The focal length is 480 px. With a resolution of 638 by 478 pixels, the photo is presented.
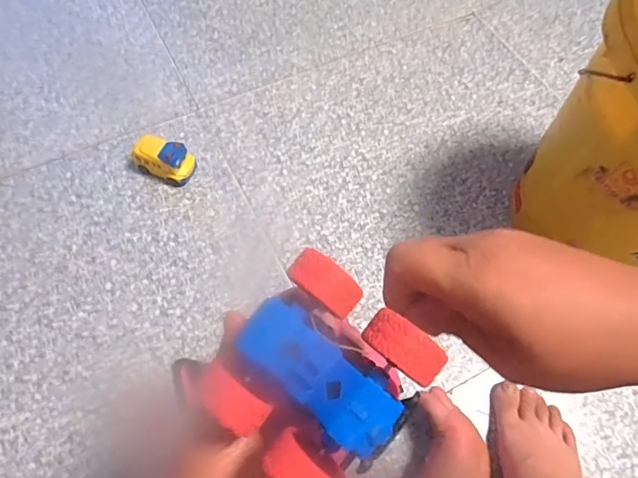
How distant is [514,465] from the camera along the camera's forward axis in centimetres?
55.7

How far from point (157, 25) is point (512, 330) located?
0.973 meters

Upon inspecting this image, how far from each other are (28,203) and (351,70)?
0.609 meters

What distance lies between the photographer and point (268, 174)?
0.790 metres

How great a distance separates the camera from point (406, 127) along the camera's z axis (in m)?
0.853

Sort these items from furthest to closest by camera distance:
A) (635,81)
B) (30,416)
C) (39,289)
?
1. (39,289)
2. (30,416)
3. (635,81)

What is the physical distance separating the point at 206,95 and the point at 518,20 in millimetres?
678

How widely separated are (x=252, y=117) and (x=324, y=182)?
0.188 metres

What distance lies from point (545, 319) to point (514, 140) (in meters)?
0.725

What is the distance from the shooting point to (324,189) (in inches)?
30.75

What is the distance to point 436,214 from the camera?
0.768m

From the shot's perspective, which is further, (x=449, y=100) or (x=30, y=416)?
(x=449, y=100)

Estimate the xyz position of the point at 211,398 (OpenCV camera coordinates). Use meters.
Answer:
(-0.048, 0.071, 0.214)

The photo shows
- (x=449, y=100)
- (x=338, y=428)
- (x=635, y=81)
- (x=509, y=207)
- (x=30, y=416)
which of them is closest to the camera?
(x=338, y=428)

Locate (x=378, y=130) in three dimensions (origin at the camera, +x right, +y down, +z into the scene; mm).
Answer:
(105, -192, 846)

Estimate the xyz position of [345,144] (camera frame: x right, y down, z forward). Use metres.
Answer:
(0.047, -0.164, 0.827)

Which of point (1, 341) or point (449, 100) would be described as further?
point (449, 100)

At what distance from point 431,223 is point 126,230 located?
0.475 metres

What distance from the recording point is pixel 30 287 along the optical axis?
2.241 feet

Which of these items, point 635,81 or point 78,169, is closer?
point 635,81

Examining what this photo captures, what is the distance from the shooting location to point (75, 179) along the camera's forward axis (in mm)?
774

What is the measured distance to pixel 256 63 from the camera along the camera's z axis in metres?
0.916

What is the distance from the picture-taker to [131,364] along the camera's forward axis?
63.9 centimetres
